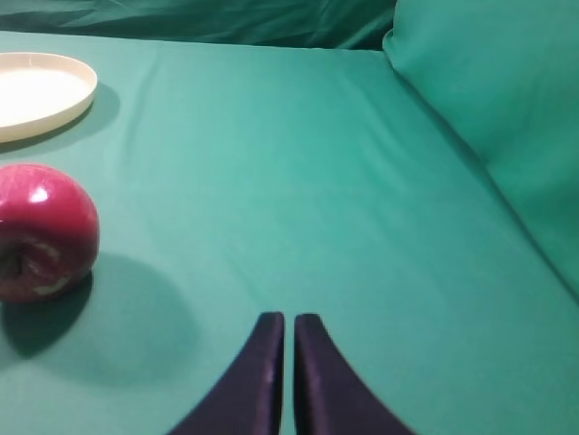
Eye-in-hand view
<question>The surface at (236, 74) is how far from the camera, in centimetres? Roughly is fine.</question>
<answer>58 cm.</answer>
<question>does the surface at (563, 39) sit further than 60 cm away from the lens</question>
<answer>No.</answer>
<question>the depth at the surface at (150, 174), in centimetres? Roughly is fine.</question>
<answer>40 cm.</answer>
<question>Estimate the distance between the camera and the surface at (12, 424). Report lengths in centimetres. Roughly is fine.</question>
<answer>23 cm.</answer>
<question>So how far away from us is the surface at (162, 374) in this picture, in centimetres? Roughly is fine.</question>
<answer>25 cm.</answer>
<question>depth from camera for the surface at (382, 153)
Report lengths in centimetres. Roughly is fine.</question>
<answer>45 cm.</answer>
